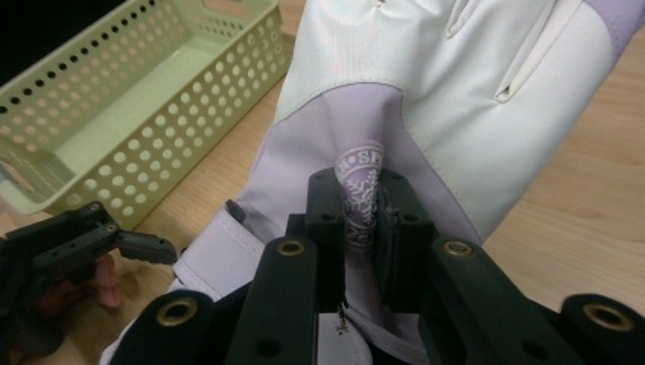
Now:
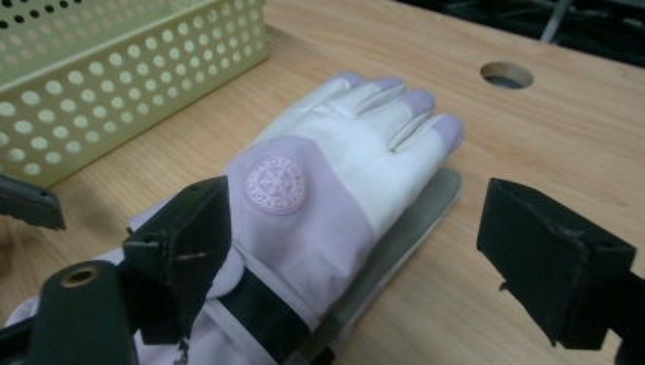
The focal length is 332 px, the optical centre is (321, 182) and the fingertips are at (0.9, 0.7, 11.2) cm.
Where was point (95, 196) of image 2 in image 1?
[178, 224]
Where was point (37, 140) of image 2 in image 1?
[128, 188]
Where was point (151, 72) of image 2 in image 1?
[199, 110]
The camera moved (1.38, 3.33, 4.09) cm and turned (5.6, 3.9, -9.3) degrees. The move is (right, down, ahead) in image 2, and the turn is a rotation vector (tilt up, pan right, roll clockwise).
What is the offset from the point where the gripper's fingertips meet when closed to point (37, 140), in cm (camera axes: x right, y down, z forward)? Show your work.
Match in image 1: (128, 188)
Lens distortion: small
With the camera's turn undone = (128, 188) rotated by (-5.6, -3.9, 9.3) degrees = (95, 187)
Parallax in x = 95 - 37 = 58 px
Pixels from centre = 95 - 321 = -226 px
Depth = (focal length · move right - pixels from centre · move ahead) / parallax = (332 · 1.38 - (-226) · 4.09) / 58 = (458.16 - (-924.34)) / 58 = 1382.5 / 58 = 23.8 cm
Right of the camera ≈ -20.6 cm
Down from the camera ≈ -3.0 cm
From the fingertips = (right, down, depth) - fingertips = (-20.6, -3.0, 23.8) - (0.9, 0.7, 11.2) = (-21.5, -3.7, 12.6) cm
If I closed now, would that point be between the fingertips? no
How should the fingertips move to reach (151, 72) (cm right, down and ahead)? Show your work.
Match in image 1: (199, 110)
Lens distortion: small
With the camera's turn undone = (199, 110) rotated by (-5.6, -3.9, 9.3) degrees = (186, 121)
Parallax in y = 121 - 72 = 49 px
Pixels from centre = 121 - 182 = -61 px
Depth = (focal length · move down - pixels from centre · move ahead) / parallax = (332 · 3.33 - (-61) · 4.09) / 49 = (1105.56 - (-249.49)) / 49 = 1355.05 / 49 = 27.7 cm
Right of the camera ≈ -14.3 cm
Down from the camera ≈ -9.3 cm
From the fingertips = (right, down, depth) - fingertips = (-14.3, -9.3, 27.7) - (0.9, 0.7, 11.2) = (-15.2, -10.0, 16.5) cm
If I closed now, would that point be between the fingertips? no
